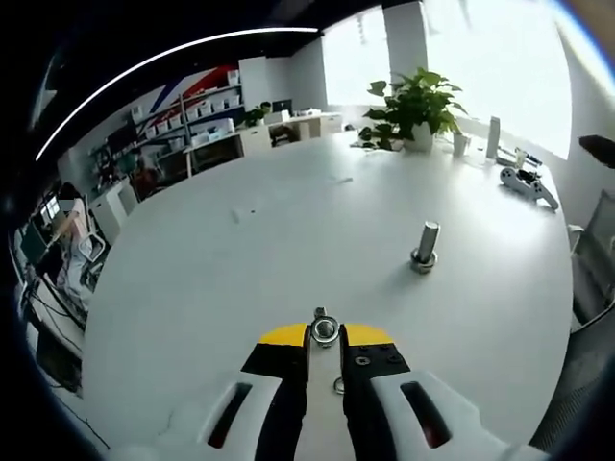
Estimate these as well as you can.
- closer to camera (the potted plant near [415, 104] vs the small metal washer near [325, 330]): The small metal washer
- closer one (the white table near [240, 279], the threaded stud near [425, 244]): The threaded stud
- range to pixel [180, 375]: 145 millimeters
